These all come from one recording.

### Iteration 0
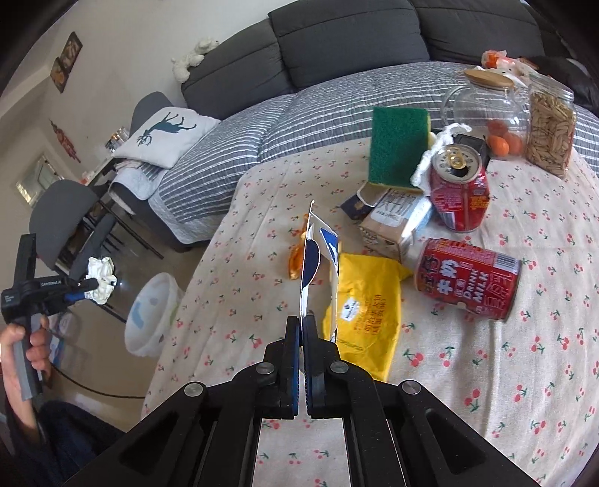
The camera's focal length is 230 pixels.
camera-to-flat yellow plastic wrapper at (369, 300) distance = 0.20 m.
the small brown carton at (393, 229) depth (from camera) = 0.20 m.
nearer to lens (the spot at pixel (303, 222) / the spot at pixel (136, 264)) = The spot at pixel (303, 222).

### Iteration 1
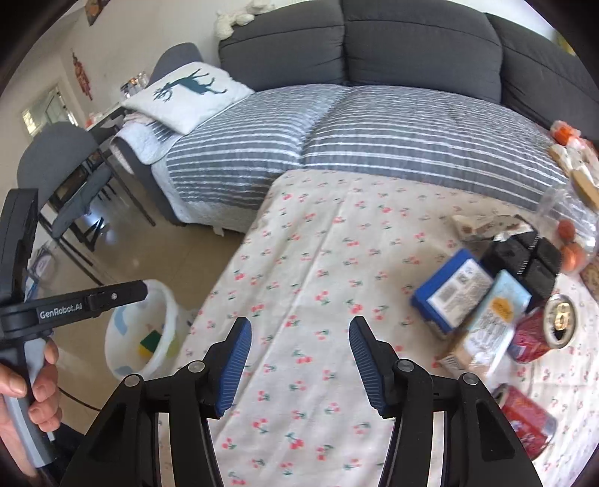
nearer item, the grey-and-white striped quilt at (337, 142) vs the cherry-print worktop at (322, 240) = The cherry-print worktop.
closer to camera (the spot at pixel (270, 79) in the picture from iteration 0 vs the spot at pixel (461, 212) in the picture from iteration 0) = The spot at pixel (461, 212) in the picture from iteration 0.
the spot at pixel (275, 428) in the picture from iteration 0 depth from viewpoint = 0.17 m.
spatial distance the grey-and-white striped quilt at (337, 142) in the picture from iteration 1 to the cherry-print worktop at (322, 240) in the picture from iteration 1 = 0.21 m.
